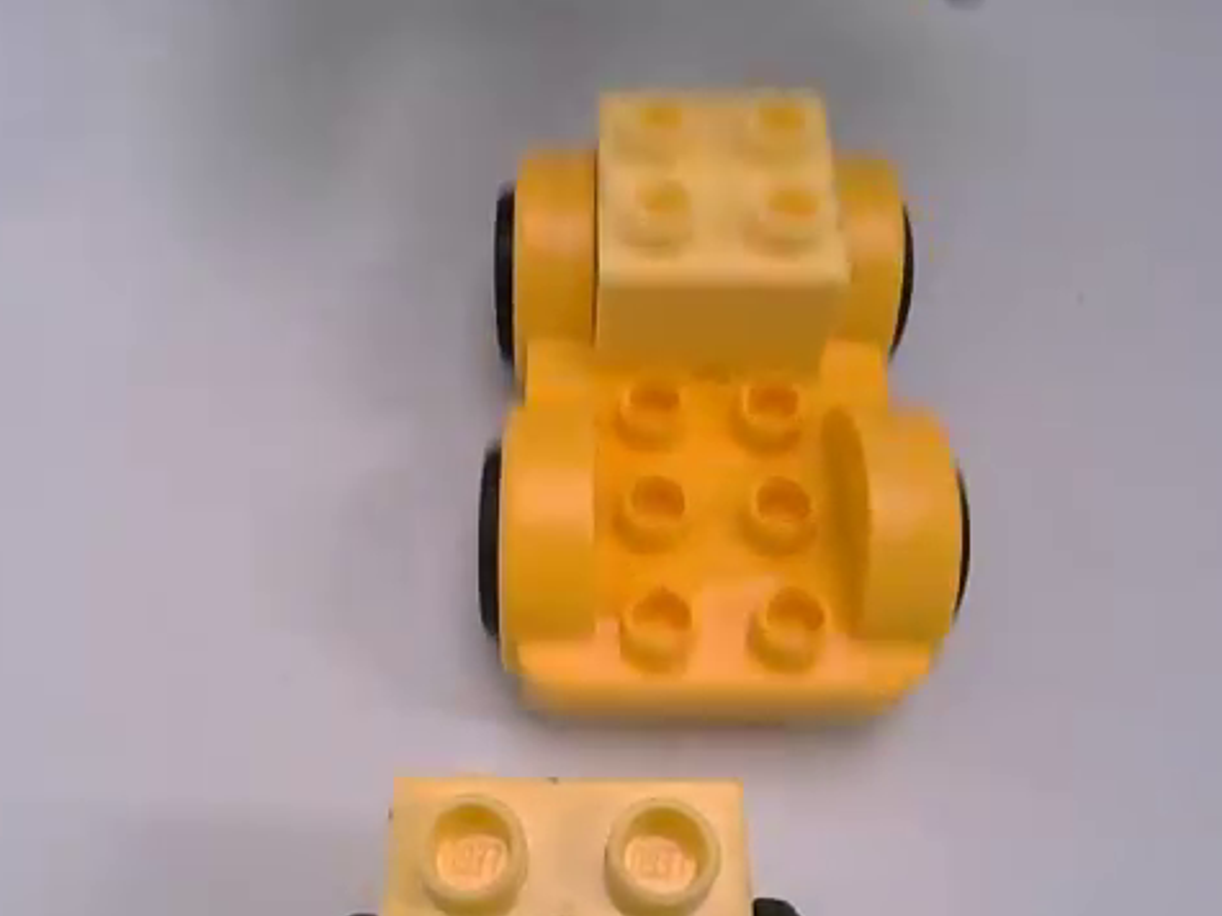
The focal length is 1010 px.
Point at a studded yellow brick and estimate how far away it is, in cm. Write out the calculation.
Position in the image: (724, 268)
Endpoints: (722, 96), (722, 364)
Size in pixels = 364 − 96 = 268 px
Actual size ≈ 3.7 cm
Distance = focal length × actual size / size in pixels = 1010 × 3.7 / 268 = 13.9 cm
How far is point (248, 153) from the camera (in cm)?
19.2
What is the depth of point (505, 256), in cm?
14.8
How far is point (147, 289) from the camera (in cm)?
17.7
